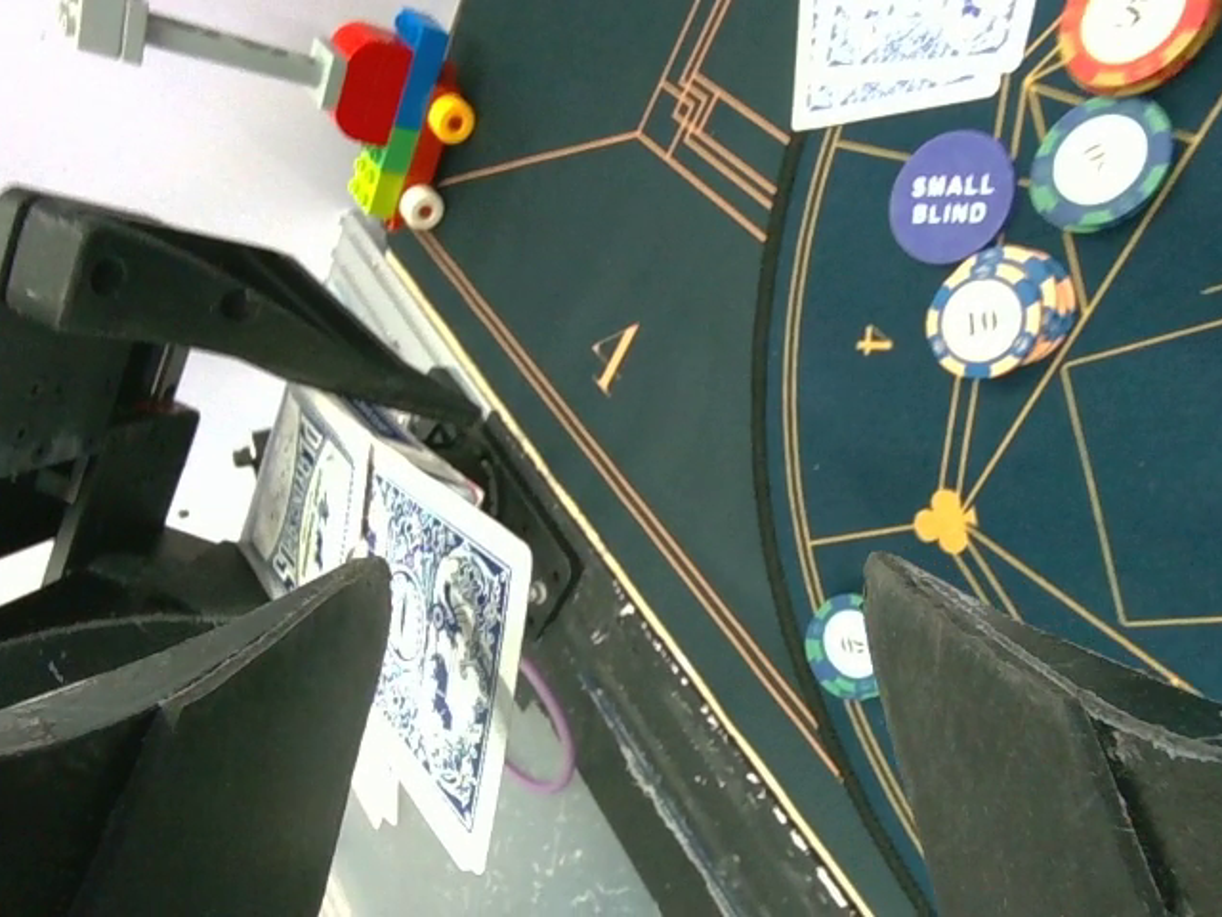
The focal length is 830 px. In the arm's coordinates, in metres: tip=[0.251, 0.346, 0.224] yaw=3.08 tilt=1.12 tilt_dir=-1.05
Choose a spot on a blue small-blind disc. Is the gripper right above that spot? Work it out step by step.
Blue small-blind disc: at (953, 195)
Spot straight below the gripper: (1061, 560)
Gap right in the image ≈ -0.029 m
Gap up in the image ≈ 0.131 m
Image right, in the arm's axes = (cos(yaw), sin(yaw)) = (cos(3.08), sin(3.08)) = (-0.998, 0.062)
Image up, in the arm's axes = (-sin(yaw), cos(yaw)) = (-0.062, -0.998)
Move = gap right × image right + gap up × image up = -0.029 × (-0.998, 0.062) + 0.131 × (-0.062, -0.998) = (0.021, -0.133) m
Target = tip + move = (0.251, 0.346) + (0.021, -0.133) = (0.272, 0.213) m
Length of the move = √(0.021² + (-0.133)²) = 0.135 m
Lined up (within 0.02 m)? 0.135 ≥ 0.02, so no
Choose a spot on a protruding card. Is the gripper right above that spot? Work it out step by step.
Protruding card: at (442, 650)
Spot straight below the gripper: (1061, 560)
Gap right in the image ≈ -0.030 m
Gap up in the image ≈ -0.008 m
Image right, in the arm's axes = (cos(yaw), sin(yaw)) = (cos(3.08), sin(3.08)) = (-0.998, 0.062)
Image up, in the arm's axes = (-sin(yaw), cos(yaw)) = (-0.062, -0.998)
Move = gap right × image right + gap up × image up = -0.030 × (-0.998, 0.062) + (-0.008) × (-0.062, -0.998) = (0.030, 0.006) m
Target = tip + move = (0.251, 0.346) + (0.030, 0.006) = (0.281, 0.352) m
Length of the move = √(0.030² + 0.006²) = 0.031 m
Lined up (within 0.02 m)? 0.031 ≥ 0.02, so no
